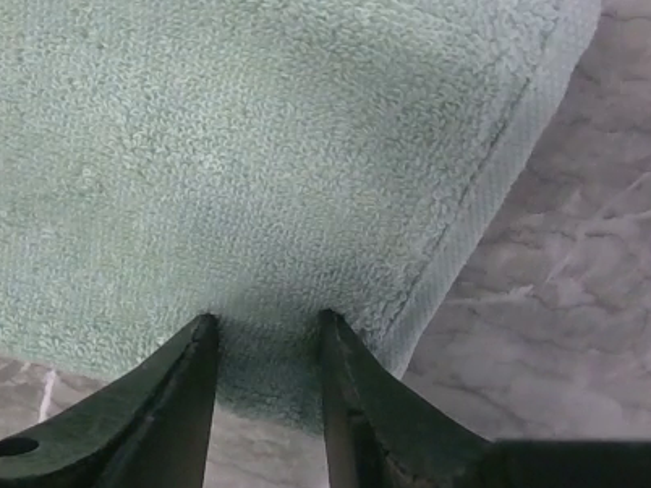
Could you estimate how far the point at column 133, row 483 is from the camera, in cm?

7.5

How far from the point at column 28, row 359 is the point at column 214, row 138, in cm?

7.9

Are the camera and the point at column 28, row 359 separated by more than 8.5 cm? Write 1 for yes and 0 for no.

1

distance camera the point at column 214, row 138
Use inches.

5.3

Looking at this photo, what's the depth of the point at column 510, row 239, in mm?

142

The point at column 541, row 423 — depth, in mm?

162

